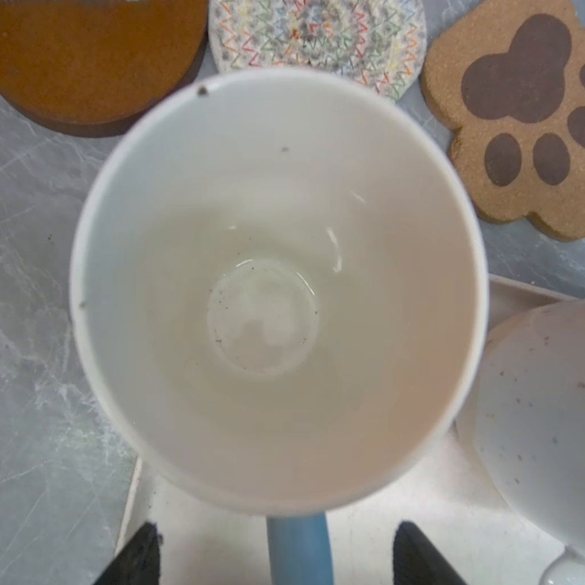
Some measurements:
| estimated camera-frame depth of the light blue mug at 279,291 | 16.4 centimetres. |
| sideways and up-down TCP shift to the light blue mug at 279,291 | 0.2 centimetres to the right / 2.8 centimetres up. |
